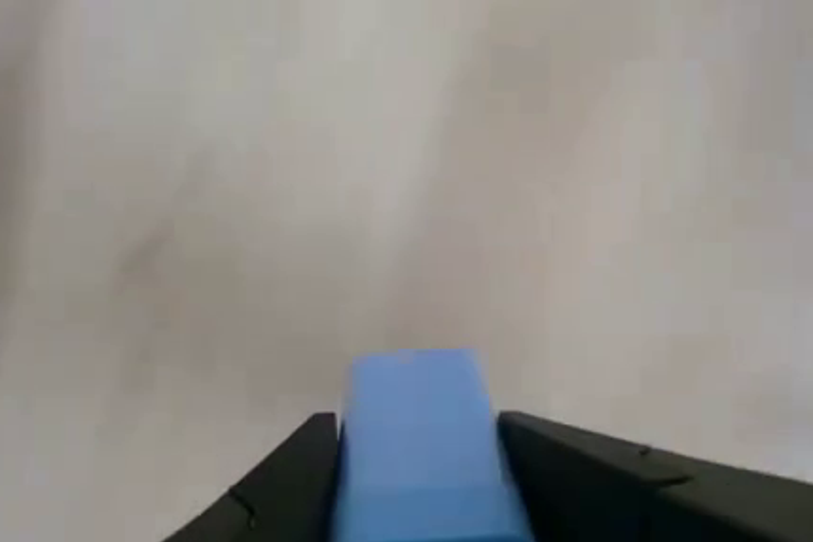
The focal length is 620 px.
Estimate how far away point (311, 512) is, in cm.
6.9
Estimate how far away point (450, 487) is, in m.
0.081
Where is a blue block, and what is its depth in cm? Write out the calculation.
Position in the image: (423, 482)
Edge pixels: (334, 515), (525, 515)
Apparent size = 525 − 334 = 191 px
True size ≈ 2.4 cm
Distance from the camera = focal length × true size ÷ apparent size = 620 × 2.4 ÷ 191 = 7.8 cm
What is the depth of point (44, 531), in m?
0.159
